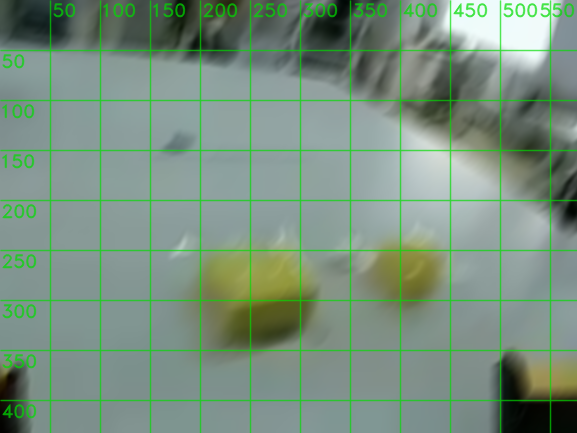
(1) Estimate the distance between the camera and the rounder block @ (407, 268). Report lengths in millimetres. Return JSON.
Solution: {"value_mm": 479}
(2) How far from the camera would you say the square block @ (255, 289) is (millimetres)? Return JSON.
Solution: {"value_mm": 378}
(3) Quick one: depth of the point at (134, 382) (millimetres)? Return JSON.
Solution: {"value_mm": 307}
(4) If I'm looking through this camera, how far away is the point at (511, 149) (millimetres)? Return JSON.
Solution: {"value_mm": 4554}
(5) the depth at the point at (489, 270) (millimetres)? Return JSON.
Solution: {"value_mm": 586}
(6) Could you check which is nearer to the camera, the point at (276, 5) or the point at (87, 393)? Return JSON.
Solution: {"value": "point at (87, 393)"}
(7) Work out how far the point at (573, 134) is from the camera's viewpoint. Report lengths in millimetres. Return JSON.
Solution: {"value_mm": 2017}
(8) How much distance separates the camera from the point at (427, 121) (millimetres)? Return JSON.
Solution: {"value_mm": 4586}
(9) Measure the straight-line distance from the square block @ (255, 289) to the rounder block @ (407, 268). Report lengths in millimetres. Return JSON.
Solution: {"value_mm": 186}
